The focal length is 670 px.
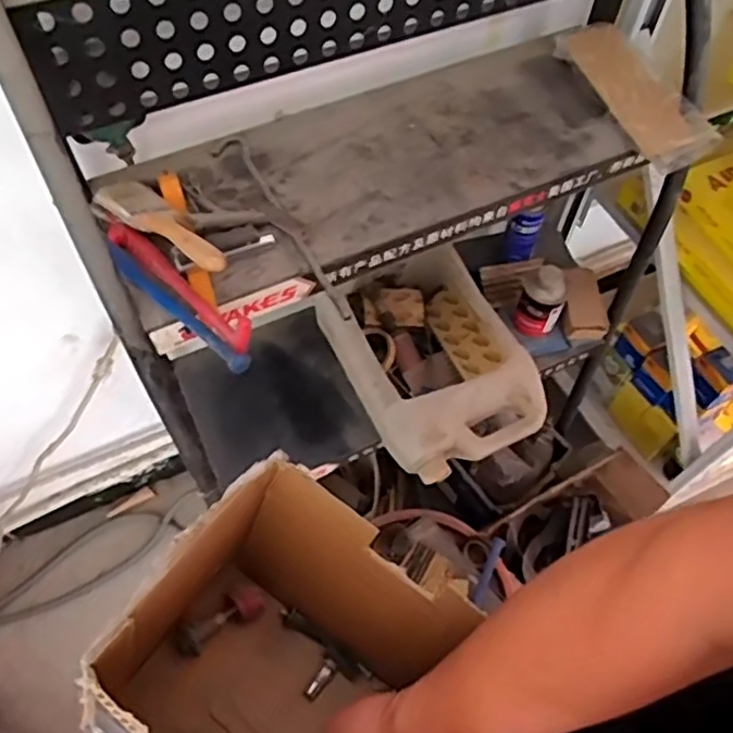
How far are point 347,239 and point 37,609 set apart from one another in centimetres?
111.0

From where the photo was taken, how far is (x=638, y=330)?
1.241 m

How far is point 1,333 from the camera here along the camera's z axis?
0.946 meters

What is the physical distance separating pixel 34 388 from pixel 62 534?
0.441m

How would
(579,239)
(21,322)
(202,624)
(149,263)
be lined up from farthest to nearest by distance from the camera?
1. (579,239)
2. (21,322)
3. (149,263)
4. (202,624)

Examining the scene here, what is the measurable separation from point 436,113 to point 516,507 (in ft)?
2.439

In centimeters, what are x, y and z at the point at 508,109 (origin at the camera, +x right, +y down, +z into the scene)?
(16.5, -29.9, 78.2)

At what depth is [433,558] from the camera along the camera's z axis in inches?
38.61

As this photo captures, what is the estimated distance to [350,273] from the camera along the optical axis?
0.689 metres

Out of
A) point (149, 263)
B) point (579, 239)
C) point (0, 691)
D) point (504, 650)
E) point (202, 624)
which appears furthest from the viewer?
point (579, 239)

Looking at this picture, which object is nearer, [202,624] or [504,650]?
[504,650]

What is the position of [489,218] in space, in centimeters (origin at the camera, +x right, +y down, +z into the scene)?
(13.4, -16.1, 72.7)

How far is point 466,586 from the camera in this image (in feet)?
3.152

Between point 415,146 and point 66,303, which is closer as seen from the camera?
point 415,146

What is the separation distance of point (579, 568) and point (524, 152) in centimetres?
51.7

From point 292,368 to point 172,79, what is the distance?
1.538 feet

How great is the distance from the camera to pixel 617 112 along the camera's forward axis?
2.499 ft

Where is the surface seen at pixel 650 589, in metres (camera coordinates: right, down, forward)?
(0.140, 0.110, 0.331)

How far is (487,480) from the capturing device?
1243mm

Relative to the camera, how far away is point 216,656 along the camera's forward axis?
1.849 feet

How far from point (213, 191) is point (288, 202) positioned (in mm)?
81

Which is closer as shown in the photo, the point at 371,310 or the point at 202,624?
the point at 202,624

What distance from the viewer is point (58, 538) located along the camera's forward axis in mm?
1365
